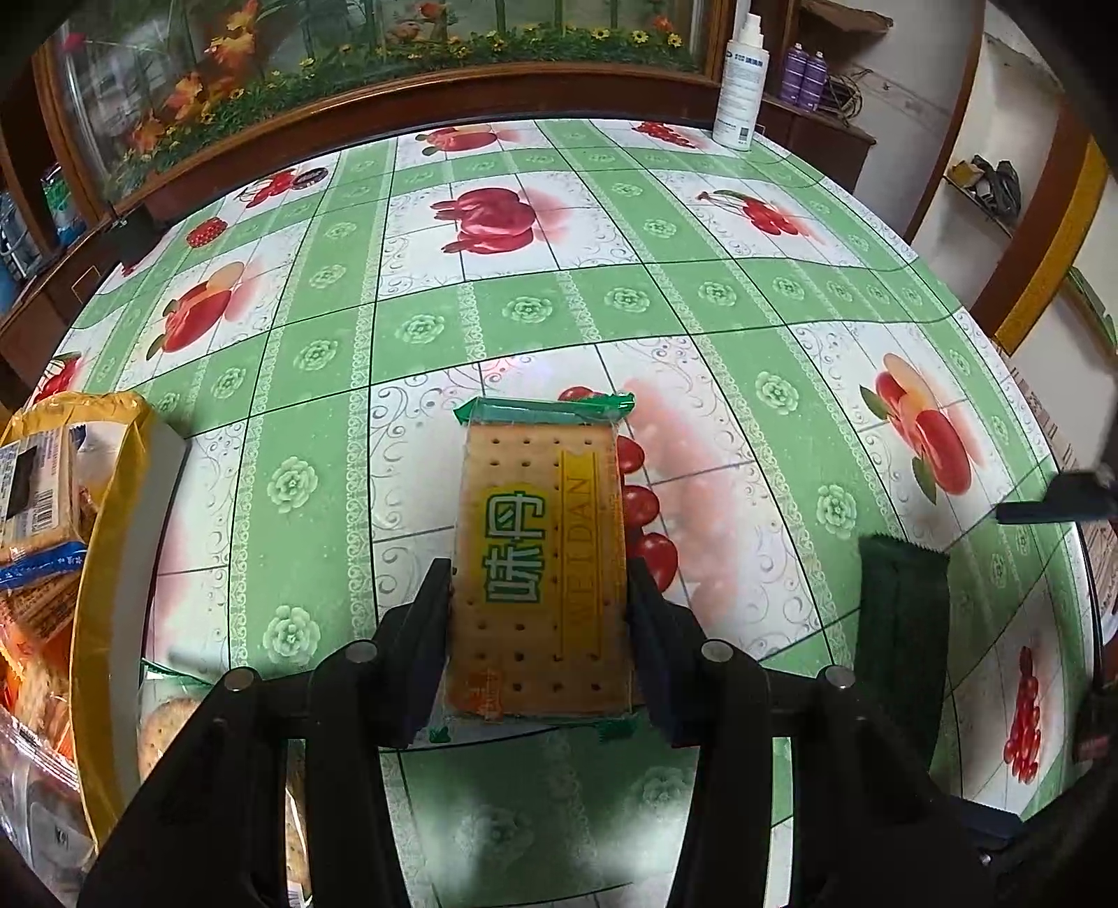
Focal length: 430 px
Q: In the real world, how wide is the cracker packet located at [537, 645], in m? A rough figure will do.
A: ~0.04 meters
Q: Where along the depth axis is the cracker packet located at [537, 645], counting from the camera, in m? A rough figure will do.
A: ~0.09 meters
